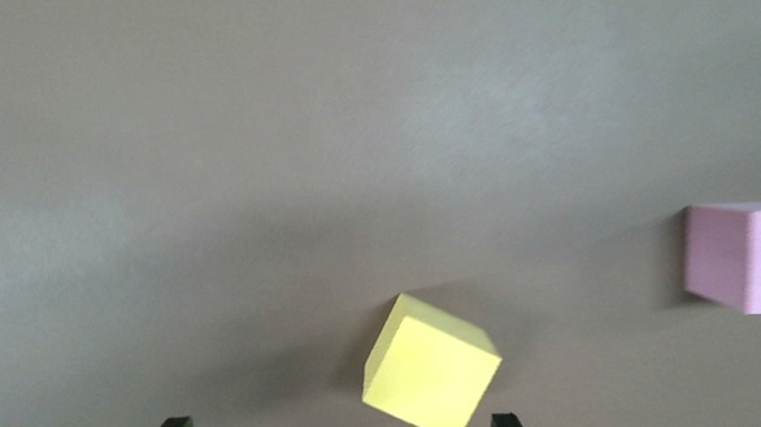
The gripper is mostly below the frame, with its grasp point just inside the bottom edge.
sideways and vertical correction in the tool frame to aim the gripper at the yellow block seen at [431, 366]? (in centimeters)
Right by 4.4 centimeters; down by 3.1 centimeters
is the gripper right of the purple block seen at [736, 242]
No
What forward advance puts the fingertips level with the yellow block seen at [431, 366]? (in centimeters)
12.9 centimeters
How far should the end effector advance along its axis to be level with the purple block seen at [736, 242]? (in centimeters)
13.6 centimeters
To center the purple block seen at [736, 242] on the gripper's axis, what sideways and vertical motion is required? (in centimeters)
Right by 22.6 centimeters; up by 4.2 centimeters
